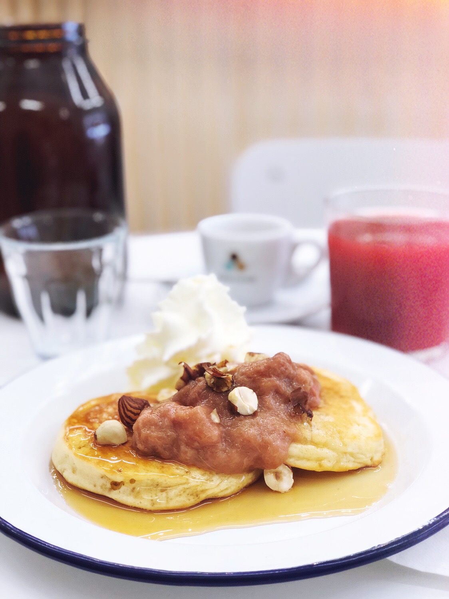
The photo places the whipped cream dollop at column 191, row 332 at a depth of 52 centimetres.
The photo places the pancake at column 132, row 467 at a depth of 44 centimetres.
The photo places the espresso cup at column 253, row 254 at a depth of 64 centimetres.
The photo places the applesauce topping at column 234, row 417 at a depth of 45 centimetres.
